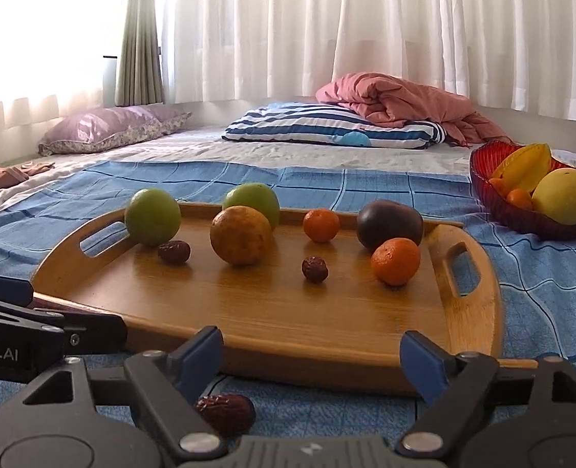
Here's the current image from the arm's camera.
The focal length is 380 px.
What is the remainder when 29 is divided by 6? The remainder is 5.
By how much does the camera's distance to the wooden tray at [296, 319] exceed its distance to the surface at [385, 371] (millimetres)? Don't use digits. Seventy-seven millimetres.
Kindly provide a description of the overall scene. A wooden tray with cut-out handles rests on a blue fabric covering and holds several round, fruit-like items in green, brown, orange and dark purple. A red basket containing yellow and orange items stands to the right, and the dark gripper is visible in the foreground. Pillows, a crumpled pink blanket and pale curtains appear in the background.
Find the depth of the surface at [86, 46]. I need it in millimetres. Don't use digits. One thousand four hundred sixty-two millimetres.
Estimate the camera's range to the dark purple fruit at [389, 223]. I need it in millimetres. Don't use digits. Three hundred forty-two millimetres.
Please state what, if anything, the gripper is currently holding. The gripper does not appear to be holding anything.
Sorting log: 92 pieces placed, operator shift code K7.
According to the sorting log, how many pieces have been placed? The log records that 92 pieces have been placed.
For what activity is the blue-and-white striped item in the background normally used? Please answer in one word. Sleeping
